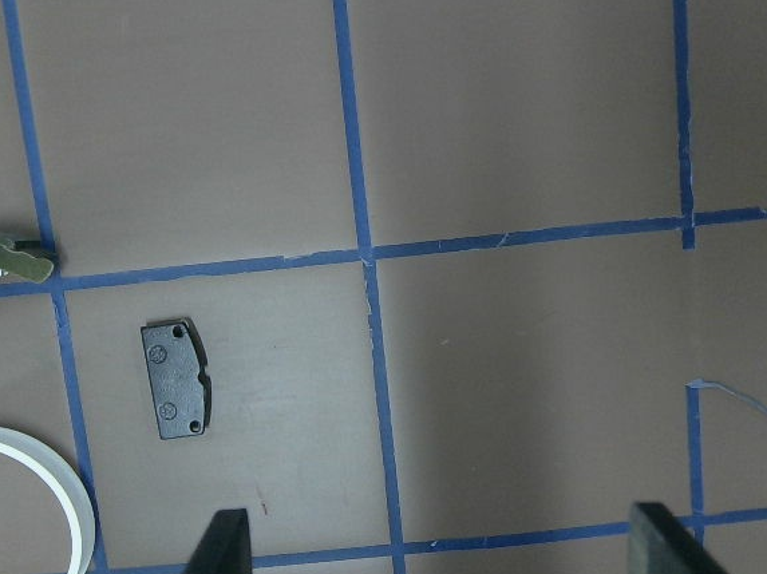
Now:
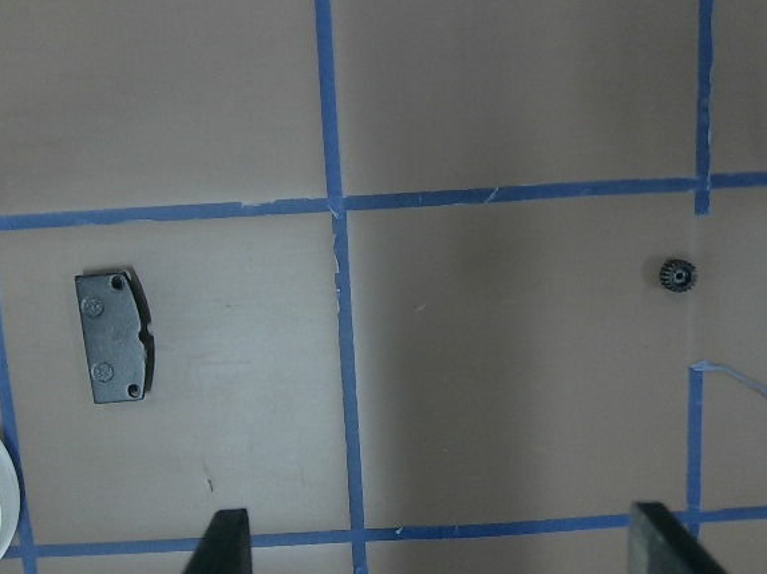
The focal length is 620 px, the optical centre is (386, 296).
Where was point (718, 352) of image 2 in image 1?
[712, 370]
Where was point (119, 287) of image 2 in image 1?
[180, 335]
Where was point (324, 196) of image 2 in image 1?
[355, 247]
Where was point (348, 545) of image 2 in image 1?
[389, 558]
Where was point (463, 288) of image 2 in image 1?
[481, 323]
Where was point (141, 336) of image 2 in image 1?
[200, 378]
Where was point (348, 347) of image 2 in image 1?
[382, 379]
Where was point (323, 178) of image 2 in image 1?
[353, 232]
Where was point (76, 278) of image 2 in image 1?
[142, 329]
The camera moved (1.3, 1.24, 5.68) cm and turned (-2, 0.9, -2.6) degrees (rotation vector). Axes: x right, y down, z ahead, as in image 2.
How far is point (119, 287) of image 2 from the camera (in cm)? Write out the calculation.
In image 1: (180, 335)
Lens distortion: small
With the camera's turn undone = (180, 335) rotated by (2, -0.9, 2.6) degrees = (168, 304)
Shift in x = 168 - 119 = 49 px
Pixels from centre = 168 - 386 = -218 px
Depth = (focal length * move right - pixels from centre * move ahead) / shift = (620 * 1.3 - (-218) * 5.68) / 49 = (806 - (-1238.24)) / 49 = 2044.24 / 49 = 41.7 cm
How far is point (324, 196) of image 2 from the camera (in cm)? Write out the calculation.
In image 1: (355, 247)
Lens distortion: small
With the camera's turn undone = (355, 247) rotated by (2, -0.9, 2.6) degrees = (348, 224)
Shift in y = 224 - 196 = 28 px
Pixels from centre = 224 - 296 = -72 px
Depth = (focal length * move down - pixels from centre * move ahead) / shift = (620 * 1.24 - (-72) * 5.68) / 28 = (768.8 - (-408.96)) / 28 = 1177.76 / 28 = 42.1 cm
